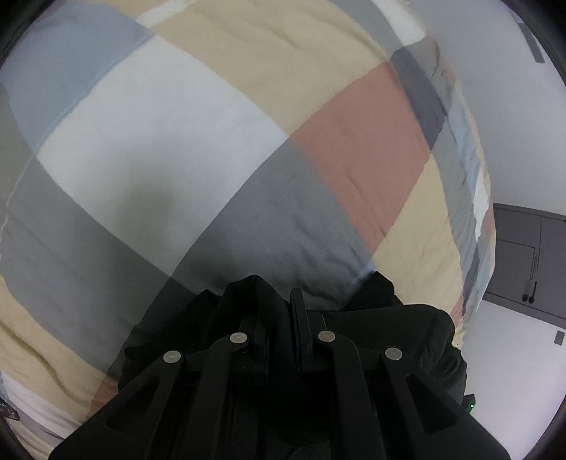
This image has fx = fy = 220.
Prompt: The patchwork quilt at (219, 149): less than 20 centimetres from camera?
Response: Yes.

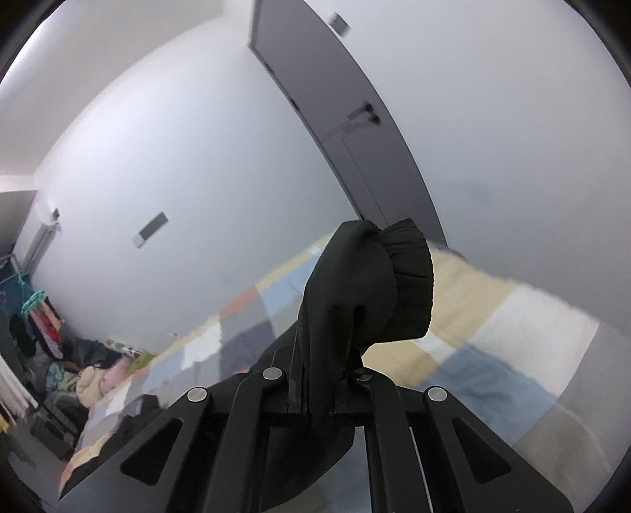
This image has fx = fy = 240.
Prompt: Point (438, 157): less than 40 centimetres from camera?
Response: No.

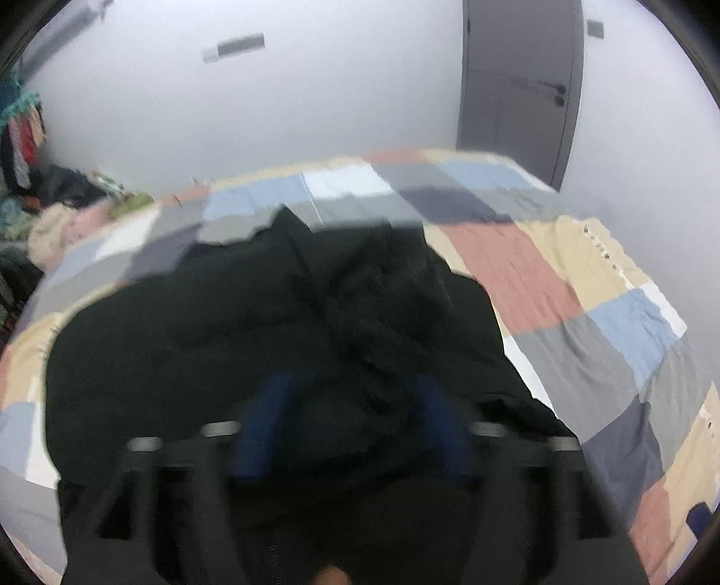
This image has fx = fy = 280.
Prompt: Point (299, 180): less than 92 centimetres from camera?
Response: Yes.

